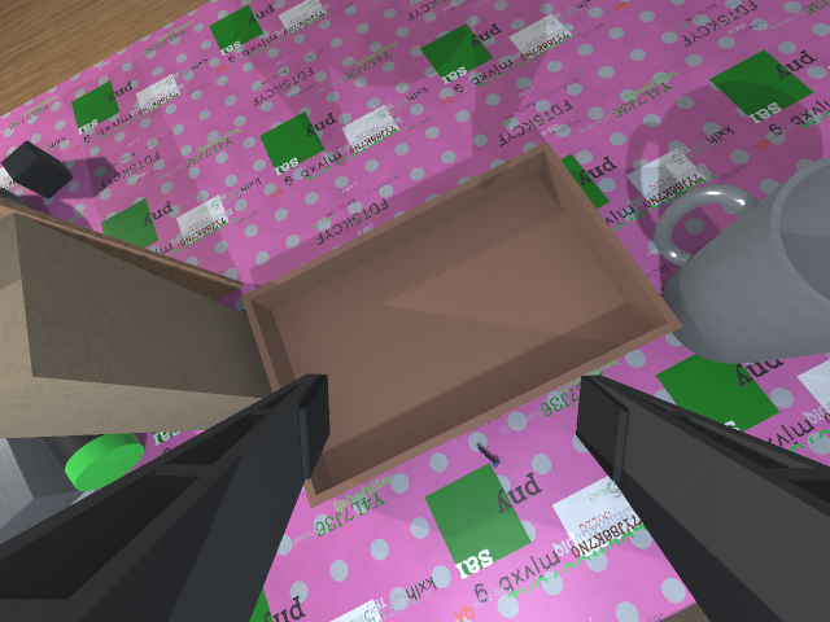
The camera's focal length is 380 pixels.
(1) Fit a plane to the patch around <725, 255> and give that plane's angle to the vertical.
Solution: 1°
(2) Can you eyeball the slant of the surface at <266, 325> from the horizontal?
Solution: 90°
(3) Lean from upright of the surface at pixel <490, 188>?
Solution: 0°
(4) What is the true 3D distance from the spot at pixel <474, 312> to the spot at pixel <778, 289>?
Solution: 7 inches
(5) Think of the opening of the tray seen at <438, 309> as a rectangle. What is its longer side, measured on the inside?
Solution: 10 inches
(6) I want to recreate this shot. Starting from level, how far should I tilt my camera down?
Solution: 72°
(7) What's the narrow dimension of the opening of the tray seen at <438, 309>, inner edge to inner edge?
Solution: 6 inches
